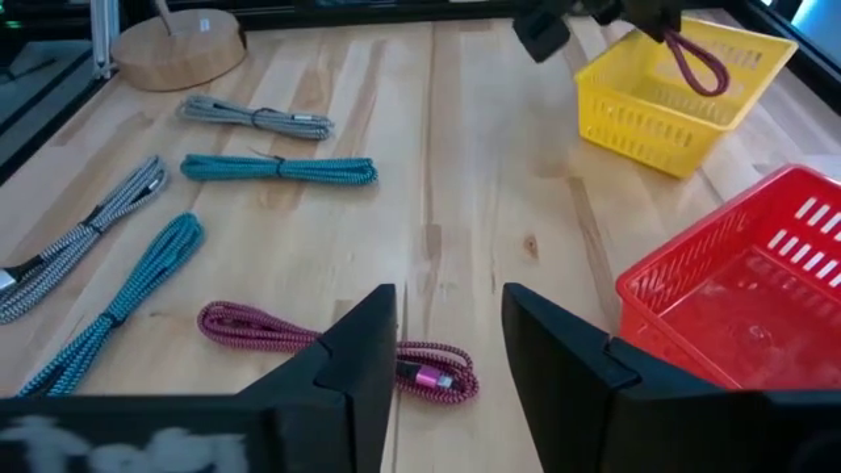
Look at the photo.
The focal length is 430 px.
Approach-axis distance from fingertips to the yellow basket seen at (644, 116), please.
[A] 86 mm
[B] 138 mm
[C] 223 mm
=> [C]
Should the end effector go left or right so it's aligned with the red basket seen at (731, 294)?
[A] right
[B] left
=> [A]
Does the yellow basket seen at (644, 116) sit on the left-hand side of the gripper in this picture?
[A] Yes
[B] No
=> [B]
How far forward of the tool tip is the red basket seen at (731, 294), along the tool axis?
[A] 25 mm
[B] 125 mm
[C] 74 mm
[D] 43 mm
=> [B]
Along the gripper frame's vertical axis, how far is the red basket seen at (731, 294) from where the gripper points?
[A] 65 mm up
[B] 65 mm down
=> [B]
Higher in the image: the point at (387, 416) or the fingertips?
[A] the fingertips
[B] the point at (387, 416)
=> [A]
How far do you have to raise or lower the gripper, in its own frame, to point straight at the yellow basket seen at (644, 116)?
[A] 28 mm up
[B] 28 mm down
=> [A]
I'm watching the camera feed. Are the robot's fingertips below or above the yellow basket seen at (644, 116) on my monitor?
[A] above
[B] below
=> [B]
